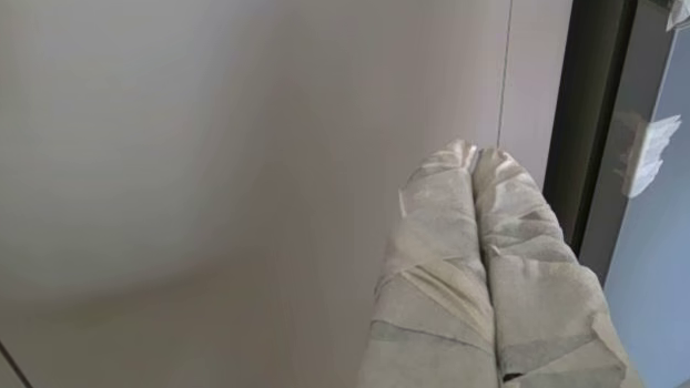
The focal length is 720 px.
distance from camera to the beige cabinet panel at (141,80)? I'd estimate 17.0 inches.
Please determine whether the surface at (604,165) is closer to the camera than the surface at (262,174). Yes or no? no
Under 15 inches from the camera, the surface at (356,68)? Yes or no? no
